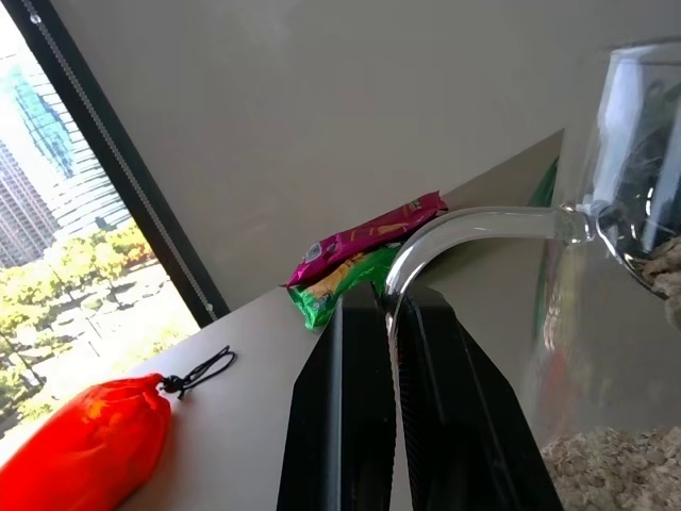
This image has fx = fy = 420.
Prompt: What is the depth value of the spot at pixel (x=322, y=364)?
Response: 73 millimeters

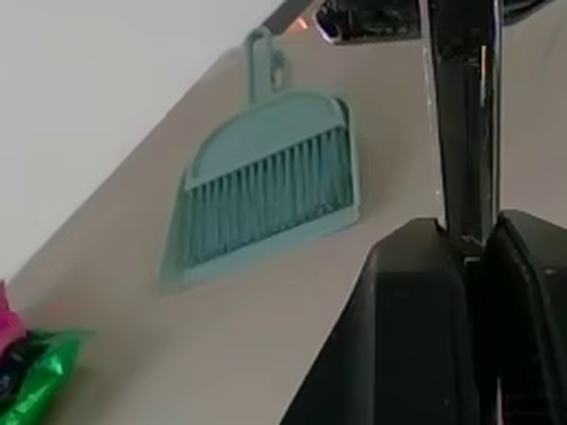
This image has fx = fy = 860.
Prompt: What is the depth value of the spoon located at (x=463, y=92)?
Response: 80 millimeters

